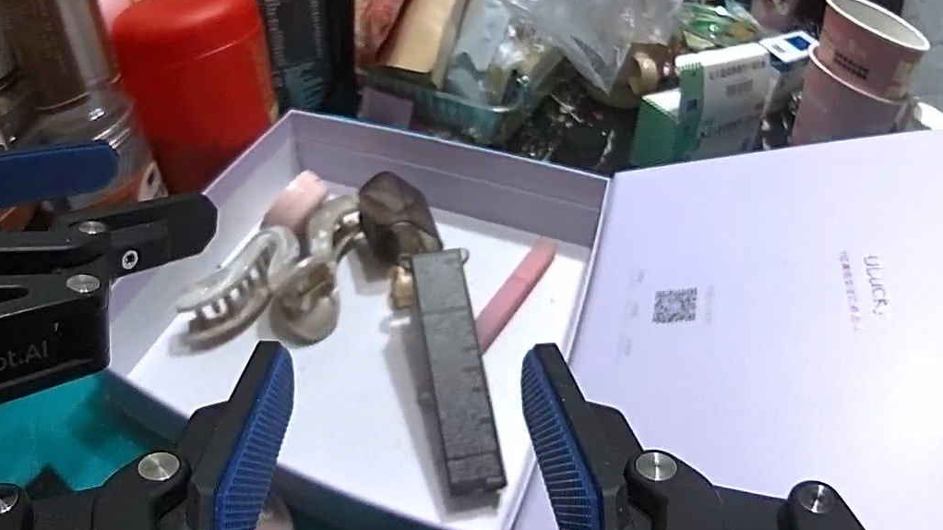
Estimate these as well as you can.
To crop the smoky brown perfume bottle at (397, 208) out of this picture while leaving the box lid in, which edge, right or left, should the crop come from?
Left
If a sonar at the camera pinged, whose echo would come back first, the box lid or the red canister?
The box lid
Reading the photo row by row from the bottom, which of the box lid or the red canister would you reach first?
The box lid
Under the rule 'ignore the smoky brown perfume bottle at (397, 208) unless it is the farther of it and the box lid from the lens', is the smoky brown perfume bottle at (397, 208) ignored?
No
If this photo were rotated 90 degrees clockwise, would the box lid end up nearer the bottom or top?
Bottom
